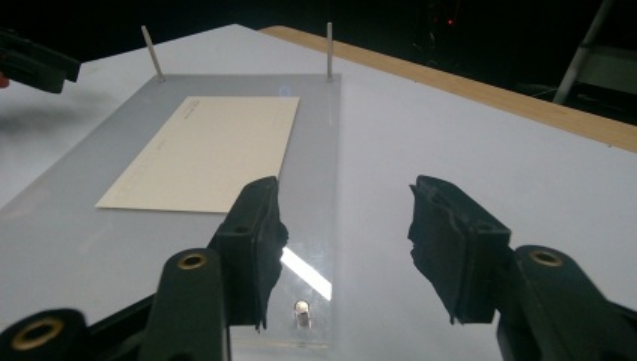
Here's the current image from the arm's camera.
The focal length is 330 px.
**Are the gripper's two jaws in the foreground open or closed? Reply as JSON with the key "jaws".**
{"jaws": "open"}

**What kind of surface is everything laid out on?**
It is all laid out on a white tabletop with a wood-coloured edge.

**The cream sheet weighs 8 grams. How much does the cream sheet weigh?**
8 grams

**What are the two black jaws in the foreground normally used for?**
Gripping and picking things up

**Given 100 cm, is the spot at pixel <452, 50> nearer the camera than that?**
no

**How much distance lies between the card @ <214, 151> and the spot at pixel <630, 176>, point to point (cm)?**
34.5 cm

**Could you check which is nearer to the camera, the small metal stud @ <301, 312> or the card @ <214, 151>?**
the small metal stud

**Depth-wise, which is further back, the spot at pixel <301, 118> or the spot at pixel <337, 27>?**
the spot at pixel <337, 27>

